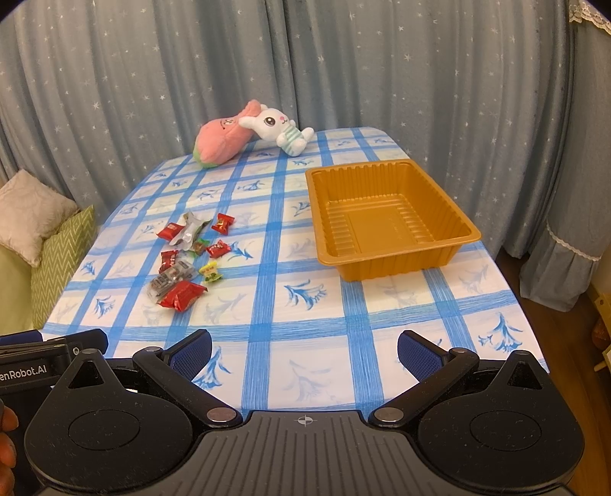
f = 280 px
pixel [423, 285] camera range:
35 cm
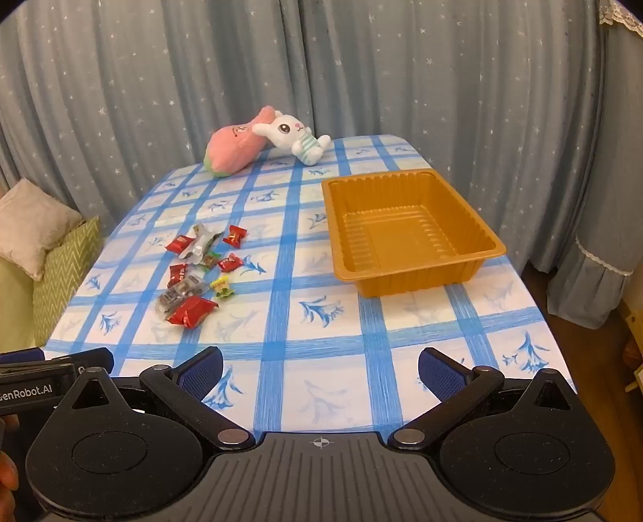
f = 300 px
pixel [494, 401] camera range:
7 cm
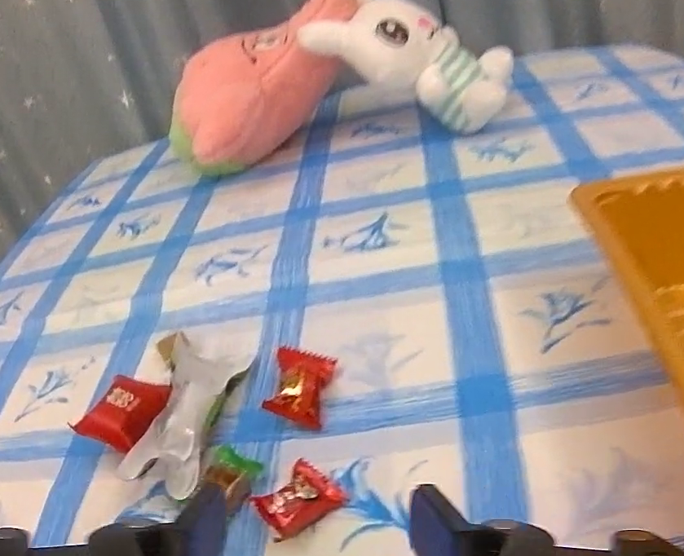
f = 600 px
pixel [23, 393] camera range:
40 cm
